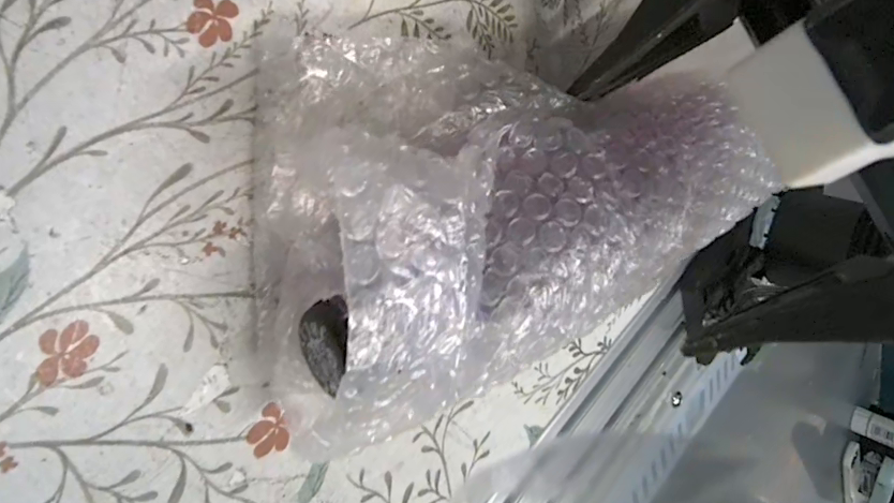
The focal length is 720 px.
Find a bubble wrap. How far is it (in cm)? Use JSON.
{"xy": [466, 200], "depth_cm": 20.6}
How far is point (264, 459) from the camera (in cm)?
23.1
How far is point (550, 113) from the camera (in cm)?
24.1
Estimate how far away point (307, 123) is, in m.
0.214
